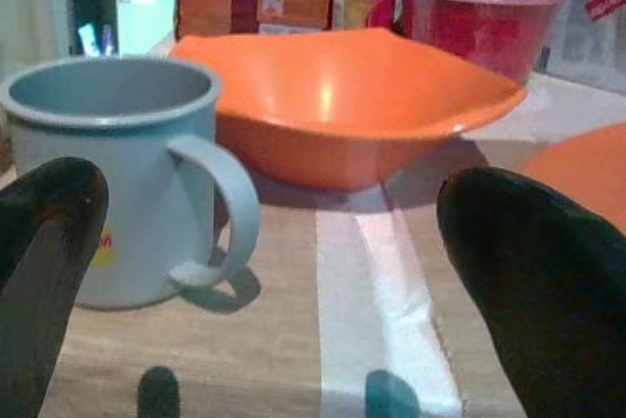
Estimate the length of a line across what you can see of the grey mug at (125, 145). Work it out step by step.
Physical size ≈ 10.8 cm
Endpoints: (96, 57), (174, 294)
Size in the image = √((174 − 96)² + (294 − 57)²) = 250 px
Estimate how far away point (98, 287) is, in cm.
20.8
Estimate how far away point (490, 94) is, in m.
0.309
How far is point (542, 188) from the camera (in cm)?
8.3
